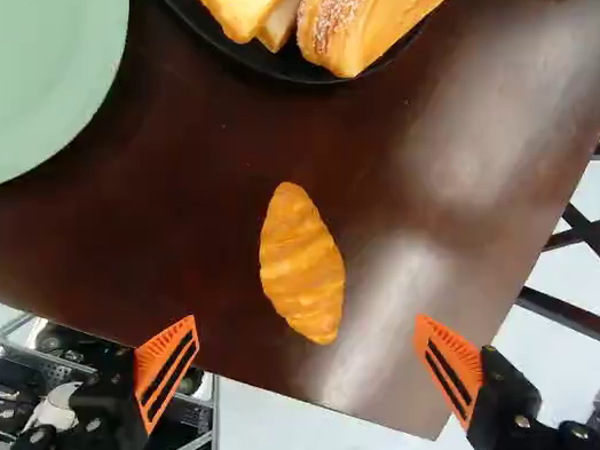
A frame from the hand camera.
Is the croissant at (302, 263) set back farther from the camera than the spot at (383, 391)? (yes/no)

No.

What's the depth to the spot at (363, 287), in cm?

26.4cm.

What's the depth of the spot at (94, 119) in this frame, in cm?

19.9cm.

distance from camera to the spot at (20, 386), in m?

0.513m.

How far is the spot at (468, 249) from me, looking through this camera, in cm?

29.4cm.

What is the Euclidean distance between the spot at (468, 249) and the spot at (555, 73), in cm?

21.3cm.

